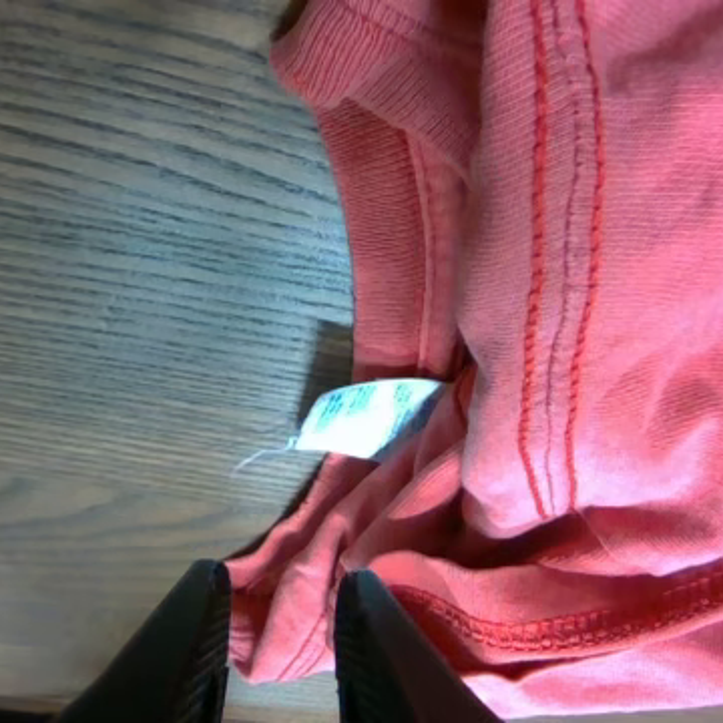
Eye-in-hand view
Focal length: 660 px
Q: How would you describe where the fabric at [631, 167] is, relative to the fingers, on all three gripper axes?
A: Roughly 5.1 cm right, 5.6 cm up and 2.6 cm forward.
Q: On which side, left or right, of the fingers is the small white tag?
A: That's right.
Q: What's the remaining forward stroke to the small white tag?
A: About 6.1 cm along the axis.
